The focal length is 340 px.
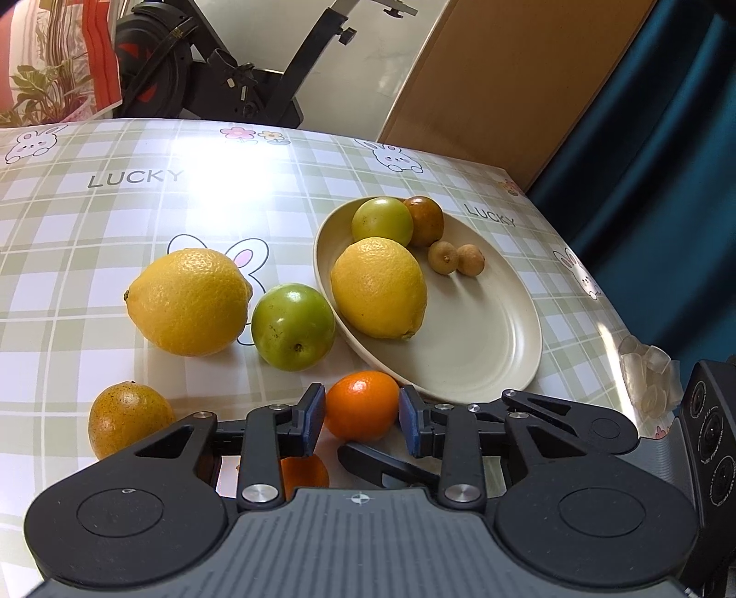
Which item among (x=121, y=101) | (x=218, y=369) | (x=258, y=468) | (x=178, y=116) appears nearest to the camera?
(x=258, y=468)

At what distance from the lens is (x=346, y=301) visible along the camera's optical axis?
0.193m

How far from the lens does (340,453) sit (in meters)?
0.156

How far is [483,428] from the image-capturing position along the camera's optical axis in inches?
3.85

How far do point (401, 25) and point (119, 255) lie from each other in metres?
1.224

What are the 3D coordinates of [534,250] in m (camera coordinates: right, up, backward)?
(0.224, 0.080, -0.399)

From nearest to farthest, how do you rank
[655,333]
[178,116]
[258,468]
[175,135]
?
1. [258,468]
2. [175,135]
3. [655,333]
4. [178,116]

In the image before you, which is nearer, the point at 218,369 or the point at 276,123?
the point at 218,369

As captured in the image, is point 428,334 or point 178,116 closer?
point 428,334

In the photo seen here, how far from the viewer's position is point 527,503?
0.053 meters

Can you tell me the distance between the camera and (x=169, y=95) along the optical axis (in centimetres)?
78.2

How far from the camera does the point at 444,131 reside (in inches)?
21.98

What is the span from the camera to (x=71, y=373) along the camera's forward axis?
0.438 feet

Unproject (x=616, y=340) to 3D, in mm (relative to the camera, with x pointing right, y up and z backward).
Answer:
(336, -38, -359)

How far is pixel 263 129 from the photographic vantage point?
0.350 m

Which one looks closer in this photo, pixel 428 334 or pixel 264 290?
pixel 264 290

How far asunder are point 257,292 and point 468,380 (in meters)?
0.152

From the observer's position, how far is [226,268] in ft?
0.502

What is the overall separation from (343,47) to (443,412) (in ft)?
4.192

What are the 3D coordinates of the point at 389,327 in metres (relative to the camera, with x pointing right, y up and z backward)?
(0.016, -0.009, -0.191)

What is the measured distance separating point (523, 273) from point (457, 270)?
0.111 m

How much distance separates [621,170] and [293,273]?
590 mm
